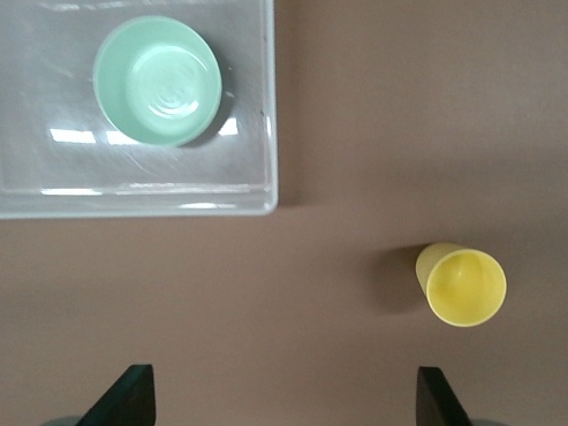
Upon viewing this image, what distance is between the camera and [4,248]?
509mm

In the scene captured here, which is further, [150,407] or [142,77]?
[142,77]

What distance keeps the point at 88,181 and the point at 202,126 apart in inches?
5.64

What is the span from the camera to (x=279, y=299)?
506mm

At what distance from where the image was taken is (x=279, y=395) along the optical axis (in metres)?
0.523

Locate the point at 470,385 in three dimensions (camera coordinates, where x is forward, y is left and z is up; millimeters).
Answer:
(514, -224, -207)

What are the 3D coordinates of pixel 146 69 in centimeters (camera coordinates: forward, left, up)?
(47.6, 14.2, 14.9)

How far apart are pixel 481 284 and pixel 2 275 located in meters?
0.520

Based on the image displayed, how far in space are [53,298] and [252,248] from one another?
233 mm

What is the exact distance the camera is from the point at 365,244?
0.493 m

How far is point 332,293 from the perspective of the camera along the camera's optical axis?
0.503 m

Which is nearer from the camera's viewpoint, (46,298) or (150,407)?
(150,407)

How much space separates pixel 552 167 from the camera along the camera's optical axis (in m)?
0.474

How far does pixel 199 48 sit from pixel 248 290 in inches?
10.23

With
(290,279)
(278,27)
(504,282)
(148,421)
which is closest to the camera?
(148,421)

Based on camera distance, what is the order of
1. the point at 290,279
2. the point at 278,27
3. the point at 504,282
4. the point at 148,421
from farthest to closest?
1. the point at 290,279
2. the point at 278,27
3. the point at 504,282
4. the point at 148,421

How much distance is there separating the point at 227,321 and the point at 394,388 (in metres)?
0.213

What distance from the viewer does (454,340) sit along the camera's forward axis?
0.506 meters

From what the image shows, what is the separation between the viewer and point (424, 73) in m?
0.465

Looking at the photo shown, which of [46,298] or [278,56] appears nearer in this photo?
[278,56]

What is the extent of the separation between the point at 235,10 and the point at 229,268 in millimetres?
272

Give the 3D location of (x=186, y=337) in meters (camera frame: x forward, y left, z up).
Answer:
(0.517, 0.112, -0.144)

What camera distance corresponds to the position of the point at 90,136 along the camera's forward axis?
48.9 centimetres
